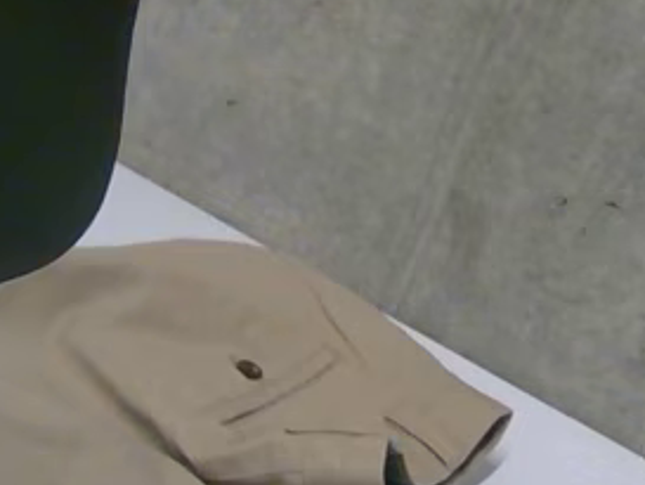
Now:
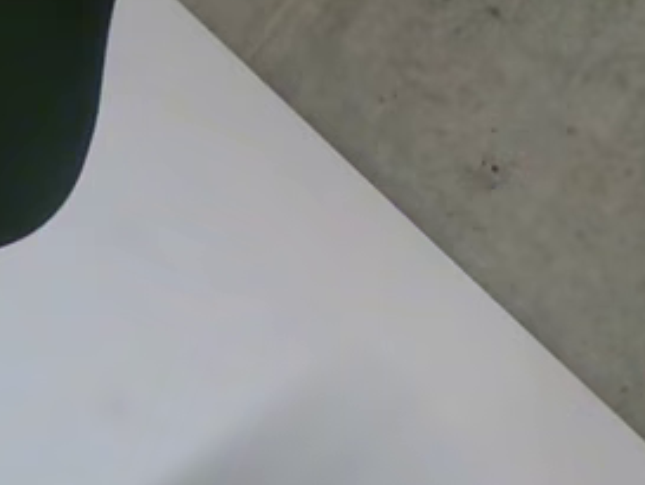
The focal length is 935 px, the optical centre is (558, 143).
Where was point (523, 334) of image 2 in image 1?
out of view
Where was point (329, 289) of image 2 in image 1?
out of view
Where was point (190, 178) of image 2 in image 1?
hidden
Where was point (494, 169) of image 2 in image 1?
out of view
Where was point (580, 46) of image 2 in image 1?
out of view
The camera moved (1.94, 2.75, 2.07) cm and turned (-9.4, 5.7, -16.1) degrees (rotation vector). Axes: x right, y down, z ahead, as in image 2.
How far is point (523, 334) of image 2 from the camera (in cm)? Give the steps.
Same point in image 1: out of view, so can't triangulate
Estimated depth ≈ 70.6 cm
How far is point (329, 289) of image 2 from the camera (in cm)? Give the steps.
Same point in image 1: out of view, so can't triangulate
Estimated depth ≈ 57.5 cm
